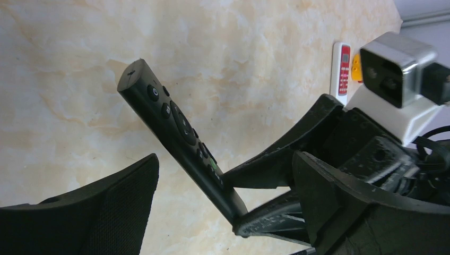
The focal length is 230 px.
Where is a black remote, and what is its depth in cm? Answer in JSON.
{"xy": [141, 90], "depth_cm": 11.5}
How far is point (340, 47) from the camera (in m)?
0.457
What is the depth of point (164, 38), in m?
0.232
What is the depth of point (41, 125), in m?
0.177
